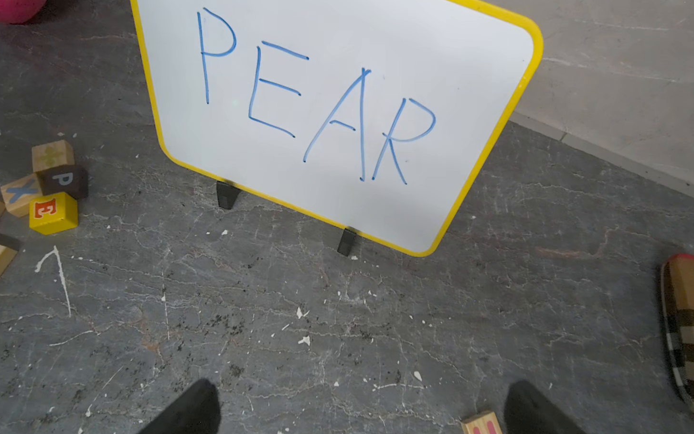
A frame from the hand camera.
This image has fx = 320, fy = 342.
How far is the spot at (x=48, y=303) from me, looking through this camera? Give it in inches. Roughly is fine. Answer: Somewhere near 12 in.
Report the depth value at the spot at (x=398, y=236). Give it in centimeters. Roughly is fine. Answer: Approximately 32 cm.
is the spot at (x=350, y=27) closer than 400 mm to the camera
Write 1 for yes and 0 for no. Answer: 1
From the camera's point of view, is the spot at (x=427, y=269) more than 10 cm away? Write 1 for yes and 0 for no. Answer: 1
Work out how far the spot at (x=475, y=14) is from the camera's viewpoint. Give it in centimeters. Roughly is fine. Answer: 19 cm or so.
